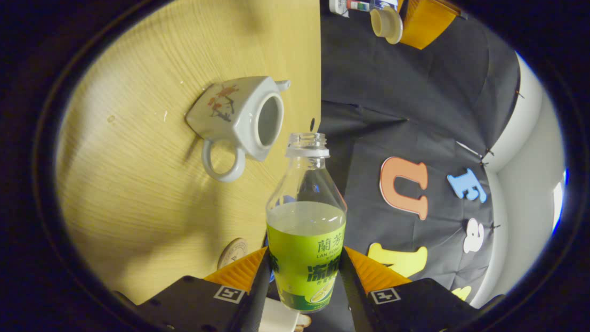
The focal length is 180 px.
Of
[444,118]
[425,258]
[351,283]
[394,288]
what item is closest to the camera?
[394,288]

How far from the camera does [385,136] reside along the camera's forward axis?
27.80 inches

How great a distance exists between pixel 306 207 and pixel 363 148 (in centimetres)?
68.7

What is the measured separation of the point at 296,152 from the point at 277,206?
41 millimetres

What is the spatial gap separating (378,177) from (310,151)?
65.1cm

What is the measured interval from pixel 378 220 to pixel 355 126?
0.48 m

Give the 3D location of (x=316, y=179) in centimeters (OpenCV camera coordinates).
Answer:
(1.4, 1.0, 11.1)

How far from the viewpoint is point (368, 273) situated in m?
0.08

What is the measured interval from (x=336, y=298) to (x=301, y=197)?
0.60m

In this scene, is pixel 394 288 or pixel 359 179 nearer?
pixel 394 288

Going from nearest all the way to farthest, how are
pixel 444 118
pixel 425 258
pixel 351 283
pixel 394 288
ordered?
pixel 394 288 < pixel 351 283 < pixel 425 258 < pixel 444 118

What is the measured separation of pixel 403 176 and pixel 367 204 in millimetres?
214

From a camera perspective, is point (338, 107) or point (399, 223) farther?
point (338, 107)

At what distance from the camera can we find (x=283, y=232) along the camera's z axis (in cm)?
10.1

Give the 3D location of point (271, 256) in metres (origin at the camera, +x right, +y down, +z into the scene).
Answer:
(-0.019, 0.078, 0.117)

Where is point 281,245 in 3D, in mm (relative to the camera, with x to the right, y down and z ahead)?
(-9, 58, 103)

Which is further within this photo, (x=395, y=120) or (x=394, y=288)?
(x=395, y=120)

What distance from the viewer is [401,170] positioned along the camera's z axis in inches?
25.43

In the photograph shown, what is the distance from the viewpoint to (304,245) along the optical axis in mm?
97

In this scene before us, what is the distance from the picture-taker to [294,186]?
0.11 meters

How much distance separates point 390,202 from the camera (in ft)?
2.04

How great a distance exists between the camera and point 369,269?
87 millimetres

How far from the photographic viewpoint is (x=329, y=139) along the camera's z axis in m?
0.78
